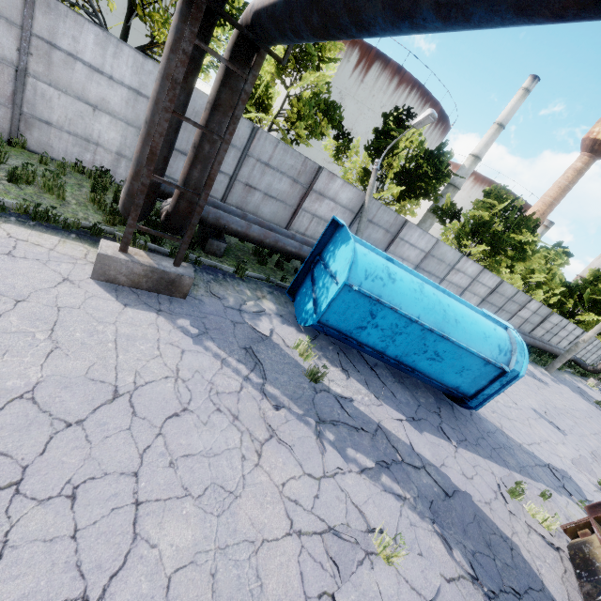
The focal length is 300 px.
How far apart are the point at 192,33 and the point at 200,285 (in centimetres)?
474

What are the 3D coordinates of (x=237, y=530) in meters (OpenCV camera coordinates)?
(-0.74, 2.68, 3.51)

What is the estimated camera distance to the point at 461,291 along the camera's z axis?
20766 mm

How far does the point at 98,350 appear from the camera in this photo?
4484mm

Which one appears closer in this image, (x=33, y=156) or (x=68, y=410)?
(x=68, y=410)

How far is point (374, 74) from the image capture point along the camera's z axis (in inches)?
2813

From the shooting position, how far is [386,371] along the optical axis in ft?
28.8

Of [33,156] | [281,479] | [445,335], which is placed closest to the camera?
[281,479]

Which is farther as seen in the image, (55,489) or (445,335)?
(445,335)

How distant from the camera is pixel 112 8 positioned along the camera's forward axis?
37.1 ft

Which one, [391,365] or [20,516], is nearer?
[20,516]

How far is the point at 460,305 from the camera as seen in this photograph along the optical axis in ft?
26.6

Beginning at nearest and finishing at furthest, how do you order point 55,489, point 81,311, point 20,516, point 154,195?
point 20,516, point 55,489, point 81,311, point 154,195

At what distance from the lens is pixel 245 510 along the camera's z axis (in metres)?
3.73

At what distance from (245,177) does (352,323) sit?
6.97 metres

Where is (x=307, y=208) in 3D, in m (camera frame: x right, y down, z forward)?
(0.30, -3.88, 12.73)

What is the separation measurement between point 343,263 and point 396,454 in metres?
4.23

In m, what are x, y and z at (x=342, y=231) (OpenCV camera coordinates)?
(1.10, -1.82, 7.91)

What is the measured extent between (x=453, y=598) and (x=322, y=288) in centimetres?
590

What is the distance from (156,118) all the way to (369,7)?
4.38 m

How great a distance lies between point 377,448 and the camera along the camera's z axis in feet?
18.9

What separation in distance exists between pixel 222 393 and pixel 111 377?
1.64 metres

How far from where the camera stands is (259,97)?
48.4 ft
